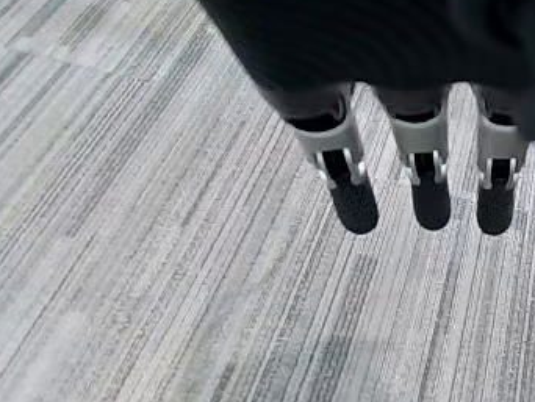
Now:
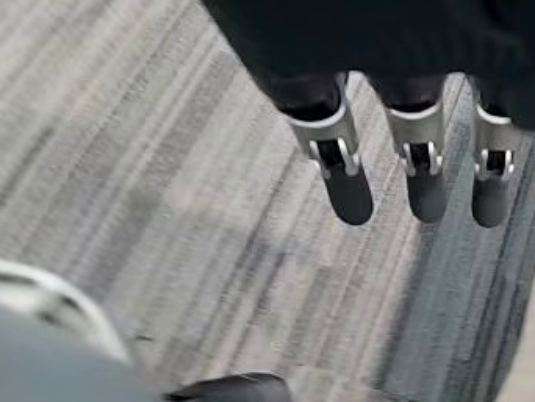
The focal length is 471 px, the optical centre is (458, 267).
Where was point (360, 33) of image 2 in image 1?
on the gripper
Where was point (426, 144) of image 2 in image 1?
on the gripper
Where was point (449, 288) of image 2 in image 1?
out of view
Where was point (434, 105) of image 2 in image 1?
on the gripper
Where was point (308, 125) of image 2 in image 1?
on the gripper
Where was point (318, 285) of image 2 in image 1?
out of view
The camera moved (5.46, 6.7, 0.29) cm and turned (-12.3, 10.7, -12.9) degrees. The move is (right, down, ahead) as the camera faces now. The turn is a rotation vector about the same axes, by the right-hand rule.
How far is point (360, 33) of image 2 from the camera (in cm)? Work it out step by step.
Match in image 1: it moves with the camera, so can't triangulate
Estimated depth ≈ 7.3 cm
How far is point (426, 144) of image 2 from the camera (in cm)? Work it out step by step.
Match in image 1: it moves with the camera, so can't triangulate
Estimated depth ≈ 15.6 cm
